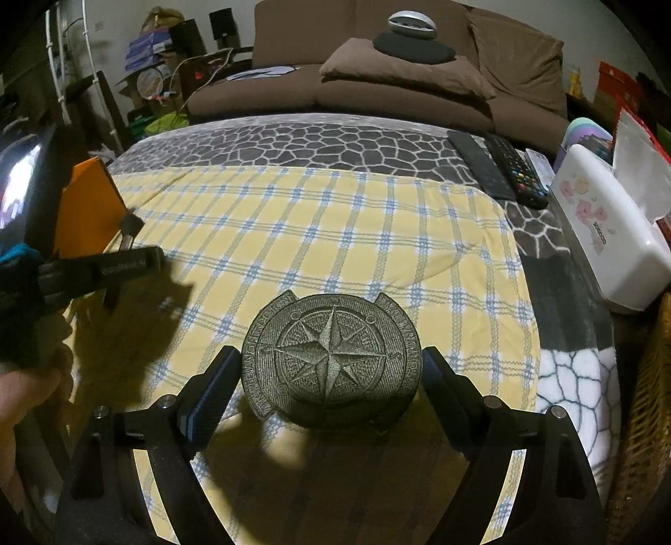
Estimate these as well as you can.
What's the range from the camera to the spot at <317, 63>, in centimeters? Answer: Depth: 101.1 cm.
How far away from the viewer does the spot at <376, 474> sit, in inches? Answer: About 3.9 in.
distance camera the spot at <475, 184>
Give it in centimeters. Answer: That's 24.3 cm.
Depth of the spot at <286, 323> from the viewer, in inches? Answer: 4.9 in, roughly.
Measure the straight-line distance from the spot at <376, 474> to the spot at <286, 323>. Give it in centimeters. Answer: Around 9.1 cm, point to point.
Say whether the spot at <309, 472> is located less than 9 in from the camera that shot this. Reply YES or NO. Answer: YES
